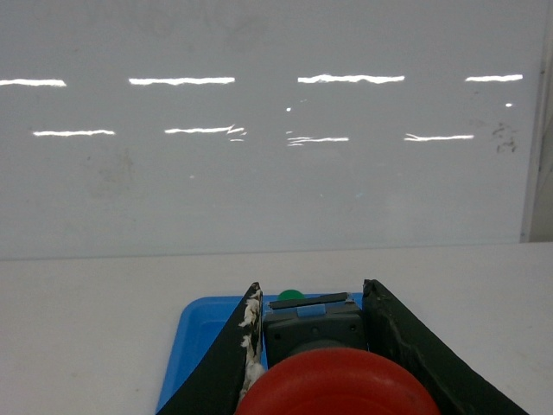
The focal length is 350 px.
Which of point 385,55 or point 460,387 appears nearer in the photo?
point 460,387

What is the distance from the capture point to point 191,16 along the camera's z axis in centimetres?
59.4

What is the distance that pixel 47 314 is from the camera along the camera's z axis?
1.793ft

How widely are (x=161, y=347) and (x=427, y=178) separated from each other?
55.6cm

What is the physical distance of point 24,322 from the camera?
0.532 meters

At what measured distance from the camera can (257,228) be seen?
68.5 centimetres

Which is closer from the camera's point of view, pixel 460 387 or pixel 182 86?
pixel 460 387

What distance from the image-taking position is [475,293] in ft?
1.939

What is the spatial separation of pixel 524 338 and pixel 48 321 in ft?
2.345

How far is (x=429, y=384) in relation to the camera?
66 millimetres

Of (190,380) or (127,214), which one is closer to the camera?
(190,380)

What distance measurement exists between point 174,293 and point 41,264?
0.913 ft

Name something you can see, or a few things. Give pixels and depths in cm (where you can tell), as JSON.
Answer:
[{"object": "green button", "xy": [289, 293]}, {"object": "shallow blue tray", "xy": [186, 341], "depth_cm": 46.6}, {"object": "red button", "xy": [334, 381], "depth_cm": 6.1}, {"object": "white counter", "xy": [86, 320], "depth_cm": 53.6}]

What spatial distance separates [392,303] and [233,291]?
0.526 metres

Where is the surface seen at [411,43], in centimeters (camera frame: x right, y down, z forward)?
(22.7, -31.2, 62.5)

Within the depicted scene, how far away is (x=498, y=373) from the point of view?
18.35 inches

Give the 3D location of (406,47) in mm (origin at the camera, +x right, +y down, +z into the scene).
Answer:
(218, -305, 626)

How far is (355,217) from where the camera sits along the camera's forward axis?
0.692 metres
